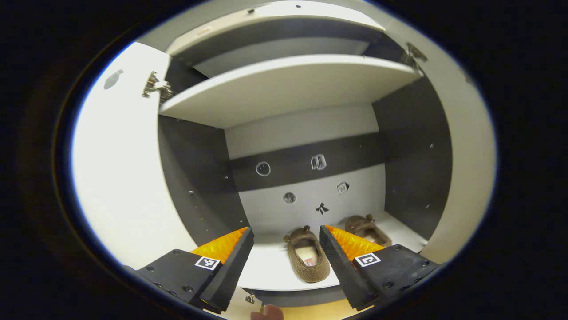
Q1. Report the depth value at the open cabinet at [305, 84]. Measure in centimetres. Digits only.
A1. 22.6

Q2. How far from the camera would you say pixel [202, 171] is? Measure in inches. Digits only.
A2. 10.6

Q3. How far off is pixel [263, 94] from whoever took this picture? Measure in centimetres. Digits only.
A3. 24.3

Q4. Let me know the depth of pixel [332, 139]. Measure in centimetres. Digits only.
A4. 39.8

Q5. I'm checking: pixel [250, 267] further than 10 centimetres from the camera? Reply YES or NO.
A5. YES

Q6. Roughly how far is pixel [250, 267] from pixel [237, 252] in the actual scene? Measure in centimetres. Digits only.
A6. 29.8

